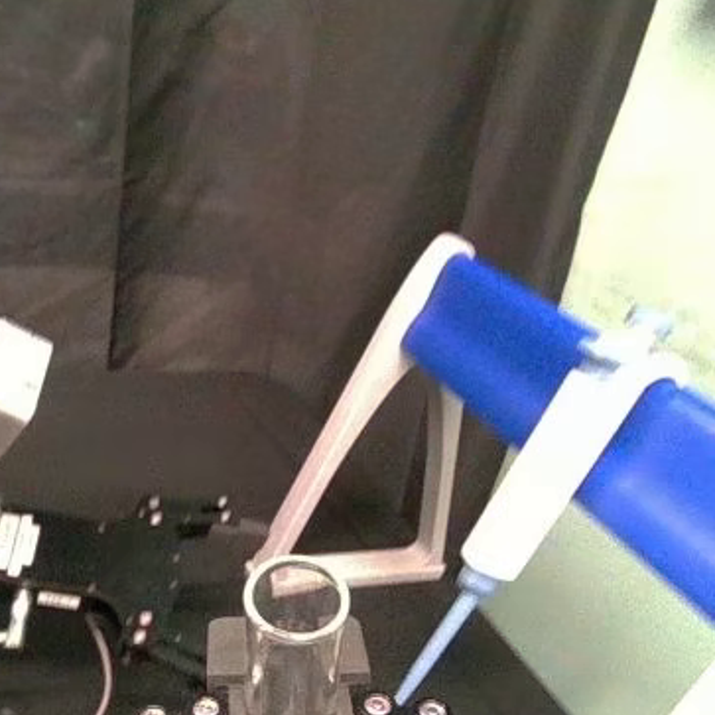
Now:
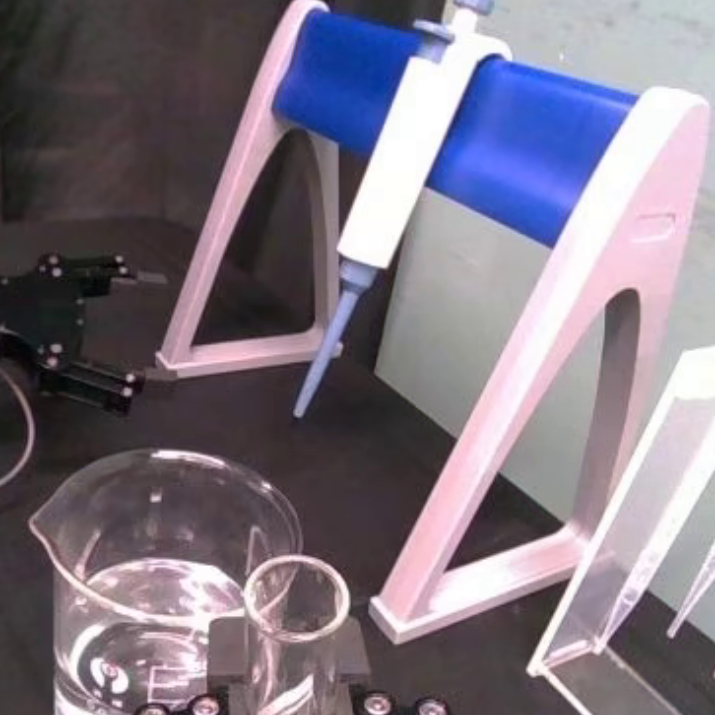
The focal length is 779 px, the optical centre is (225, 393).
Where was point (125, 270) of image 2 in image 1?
[227, 516]
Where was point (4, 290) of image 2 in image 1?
[100, 539]
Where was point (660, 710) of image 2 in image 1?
out of view
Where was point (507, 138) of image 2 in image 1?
[676, 480]
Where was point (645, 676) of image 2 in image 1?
out of view
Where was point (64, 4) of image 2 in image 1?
[195, 172]
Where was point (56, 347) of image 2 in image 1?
[145, 617]
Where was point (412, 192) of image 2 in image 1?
[556, 509]
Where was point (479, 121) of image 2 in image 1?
[642, 448]
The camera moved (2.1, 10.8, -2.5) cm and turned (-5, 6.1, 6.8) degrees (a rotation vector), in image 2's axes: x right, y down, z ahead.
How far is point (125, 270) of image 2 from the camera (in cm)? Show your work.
Same point in image 1: (227, 516)
Lens distortion: small
With the camera's turn undone = (227, 516) rotated by (5, -6.1, -6.8) degrees = (155, 451)
Disparity in y = 451 - 270 = 181 px
Pixels from centre = 451 - 393 = 58 px
Depth = (focal length * move down - pixels from centre * move ahead) / disparity = (779 * 10.8 - 58 * (-2.5)) / 181 = (8413.2 - (-145)) / 181 = 8558.2 / 181 = 47.3 cm
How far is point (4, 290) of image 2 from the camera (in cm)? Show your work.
Same point in image 1: (100, 539)
Lens distortion: small
With the camera's turn undone = (100, 539) rotated by (5, -6.1, -6.8) degrees = (30, 491)
Disparity in y = 491 - 290 = 201 px
Pixels from centre = 491 - 393 = 98 px
Depth = (focal length * move down - pixels from centre * move ahead) / disparity = (779 * 10.8 - 98 * (-2.5)) / 201 = (8413.2 - (-245)) / 201 = 8658.2 / 201 = 43.1 cm
